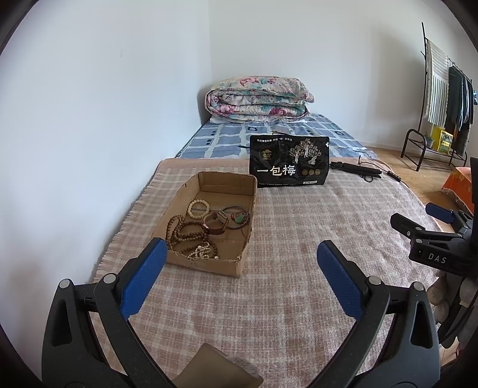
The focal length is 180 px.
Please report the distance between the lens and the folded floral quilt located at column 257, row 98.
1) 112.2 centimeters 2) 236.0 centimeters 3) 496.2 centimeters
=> 1)
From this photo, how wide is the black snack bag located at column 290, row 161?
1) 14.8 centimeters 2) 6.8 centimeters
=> 1)
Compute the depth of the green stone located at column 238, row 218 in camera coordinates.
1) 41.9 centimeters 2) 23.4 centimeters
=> 1)
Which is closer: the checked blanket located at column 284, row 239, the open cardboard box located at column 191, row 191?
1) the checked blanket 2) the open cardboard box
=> 1)
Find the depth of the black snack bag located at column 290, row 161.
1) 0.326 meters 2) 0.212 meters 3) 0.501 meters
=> 3)
